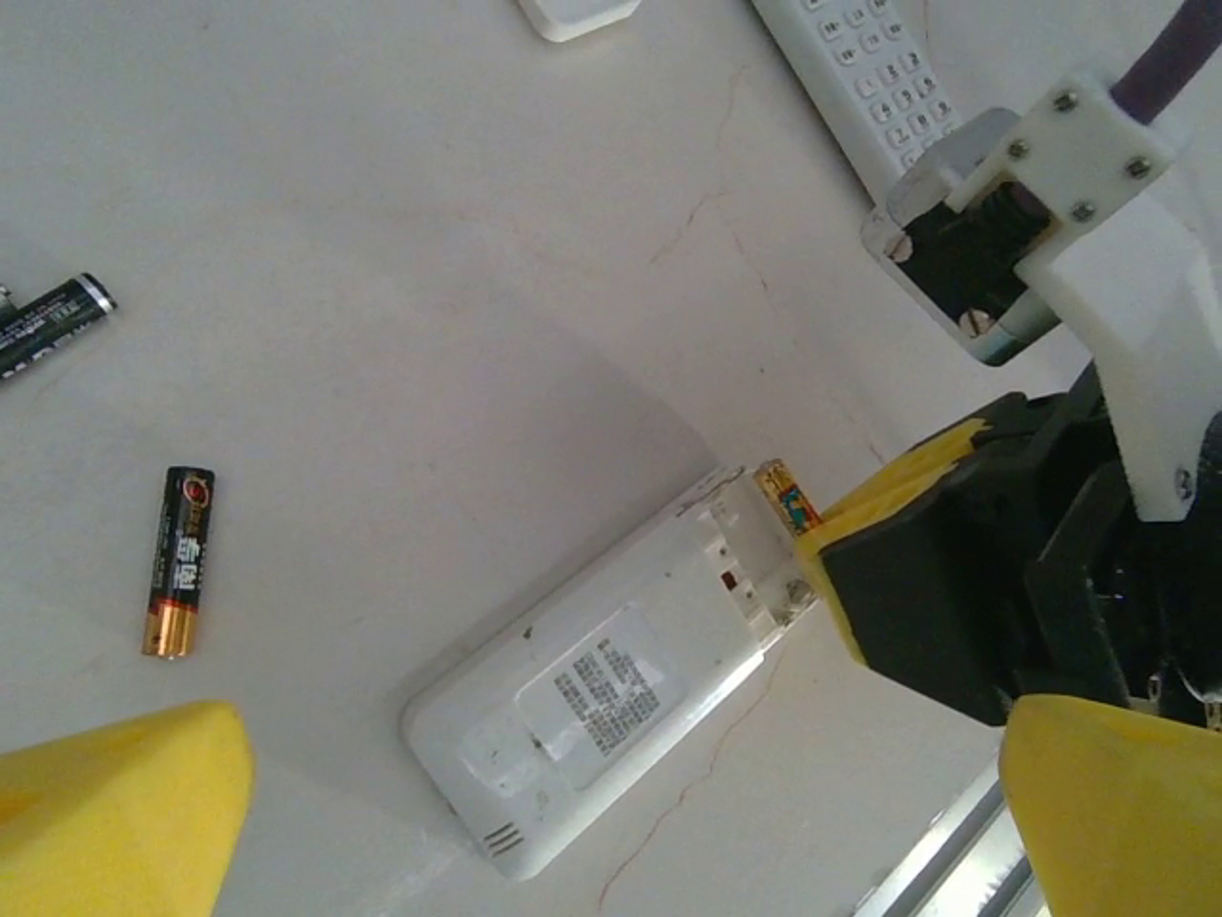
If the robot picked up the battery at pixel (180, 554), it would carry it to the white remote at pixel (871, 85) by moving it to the right in the frame.
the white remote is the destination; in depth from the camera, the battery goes farther
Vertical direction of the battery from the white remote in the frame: down
